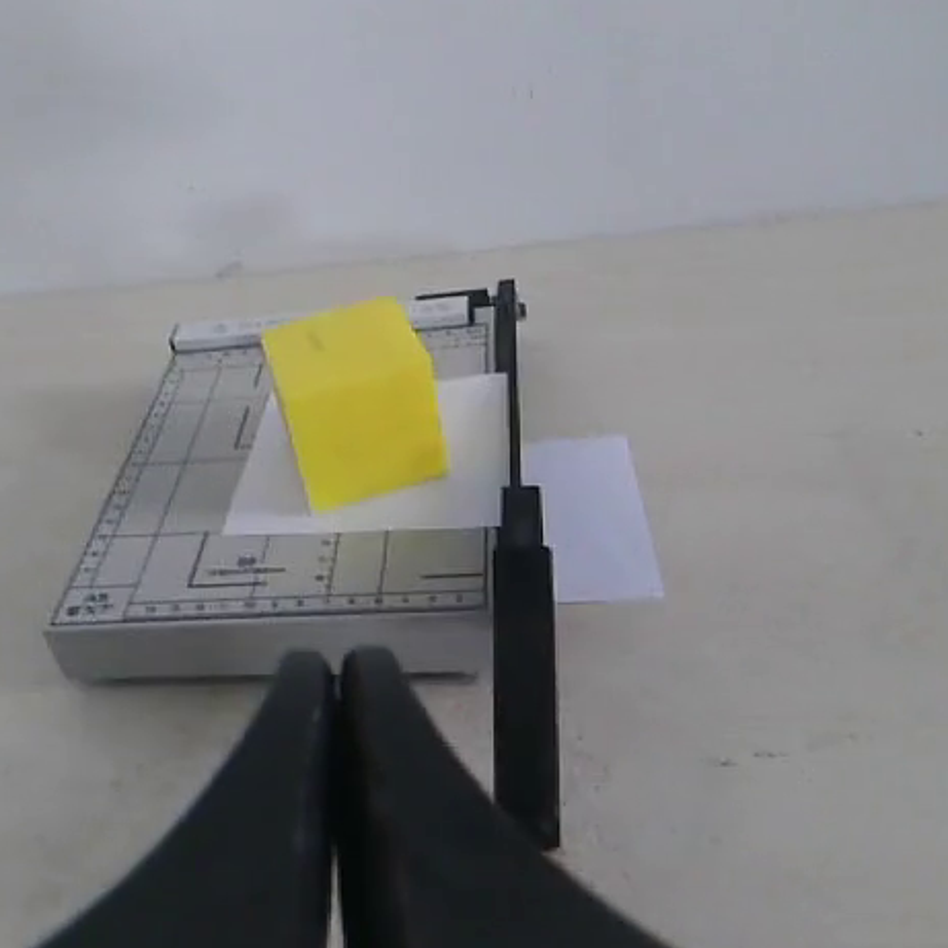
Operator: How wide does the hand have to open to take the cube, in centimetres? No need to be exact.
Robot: It measures about 6 cm.
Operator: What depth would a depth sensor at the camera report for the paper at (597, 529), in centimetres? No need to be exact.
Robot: 43 cm or so.
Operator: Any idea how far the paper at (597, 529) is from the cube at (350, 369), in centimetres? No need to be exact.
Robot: Just about 13 cm.
